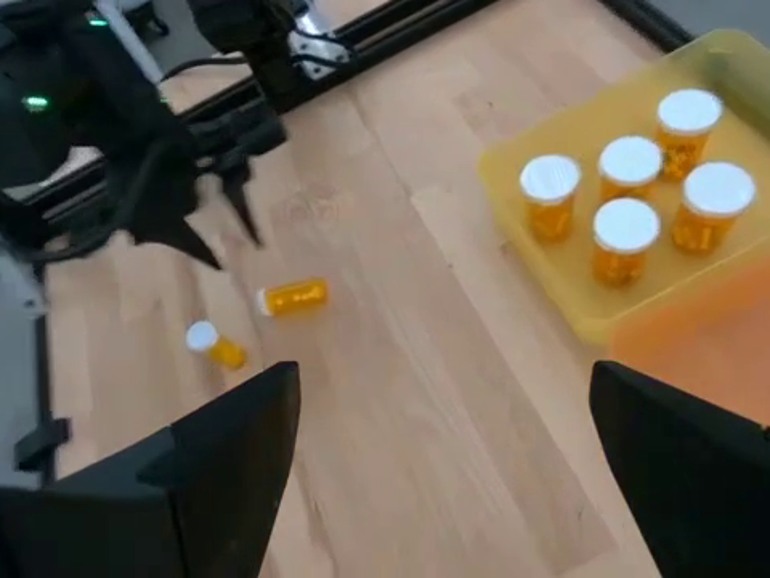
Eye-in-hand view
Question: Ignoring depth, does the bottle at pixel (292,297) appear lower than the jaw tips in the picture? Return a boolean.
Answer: False

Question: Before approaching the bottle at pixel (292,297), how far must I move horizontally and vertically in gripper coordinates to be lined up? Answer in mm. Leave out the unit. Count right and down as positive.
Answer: (-106, 120)

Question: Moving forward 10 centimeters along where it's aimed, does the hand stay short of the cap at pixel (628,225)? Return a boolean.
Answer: True

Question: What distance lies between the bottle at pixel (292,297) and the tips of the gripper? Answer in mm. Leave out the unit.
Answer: 390

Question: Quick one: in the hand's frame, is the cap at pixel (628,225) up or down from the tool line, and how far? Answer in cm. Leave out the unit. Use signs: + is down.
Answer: 3.1

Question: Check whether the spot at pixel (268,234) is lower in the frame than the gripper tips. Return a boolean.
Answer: False

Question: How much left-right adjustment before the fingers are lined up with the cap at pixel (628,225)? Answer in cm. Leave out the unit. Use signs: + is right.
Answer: 16.0

